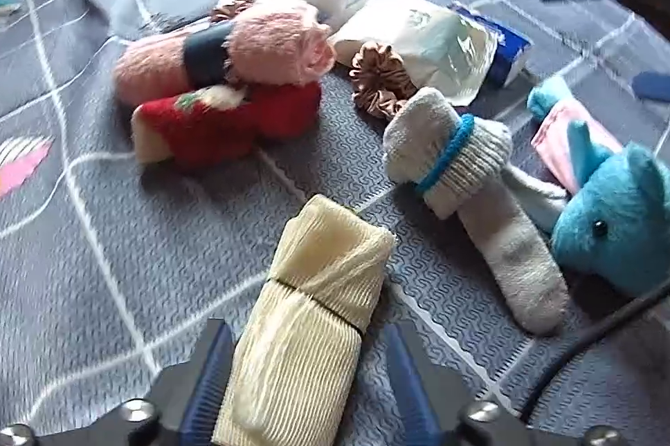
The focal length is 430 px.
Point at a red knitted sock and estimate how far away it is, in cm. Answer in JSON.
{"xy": [204, 128], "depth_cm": 20.3}
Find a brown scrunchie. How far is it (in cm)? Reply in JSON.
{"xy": [381, 81], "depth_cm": 24.2}
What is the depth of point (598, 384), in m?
0.152
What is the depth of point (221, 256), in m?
0.190
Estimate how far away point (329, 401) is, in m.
0.141
